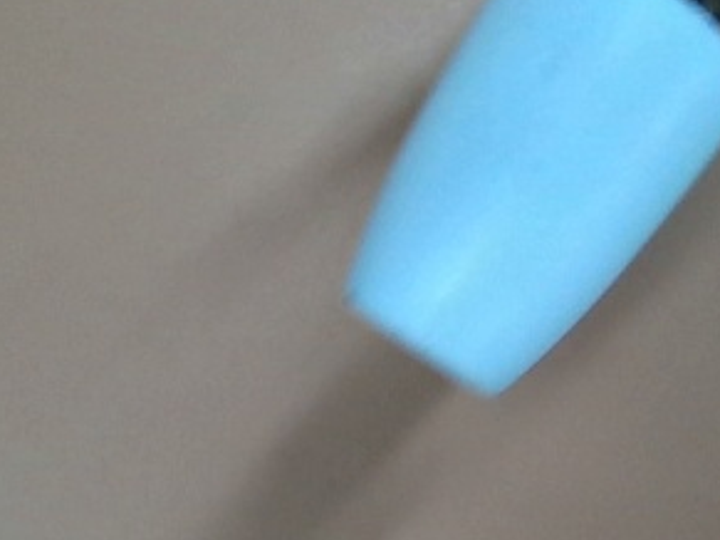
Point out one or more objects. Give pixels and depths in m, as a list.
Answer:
- cup (550, 167): 0.310 m

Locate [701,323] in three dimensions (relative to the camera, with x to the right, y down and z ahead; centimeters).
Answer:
(22.0, 3.5, 60.9)

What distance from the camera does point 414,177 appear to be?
328 millimetres

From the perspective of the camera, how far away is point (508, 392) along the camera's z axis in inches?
23.19

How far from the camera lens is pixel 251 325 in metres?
0.58

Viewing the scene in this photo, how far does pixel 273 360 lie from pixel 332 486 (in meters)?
0.08

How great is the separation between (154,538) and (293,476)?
0.290 feet

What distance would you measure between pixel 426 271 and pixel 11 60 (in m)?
0.38

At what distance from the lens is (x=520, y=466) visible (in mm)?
581

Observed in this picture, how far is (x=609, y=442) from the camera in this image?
1.935 ft

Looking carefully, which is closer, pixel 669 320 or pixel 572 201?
pixel 572 201

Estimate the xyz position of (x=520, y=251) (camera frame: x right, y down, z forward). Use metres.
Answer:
(0.053, -0.005, 0.313)

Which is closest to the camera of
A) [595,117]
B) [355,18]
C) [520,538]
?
[595,117]

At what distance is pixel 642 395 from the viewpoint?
59.7 centimetres

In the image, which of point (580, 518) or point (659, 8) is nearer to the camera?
point (659, 8)

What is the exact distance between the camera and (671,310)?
608 millimetres

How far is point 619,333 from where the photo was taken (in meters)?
0.60

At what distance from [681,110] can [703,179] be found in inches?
13.26
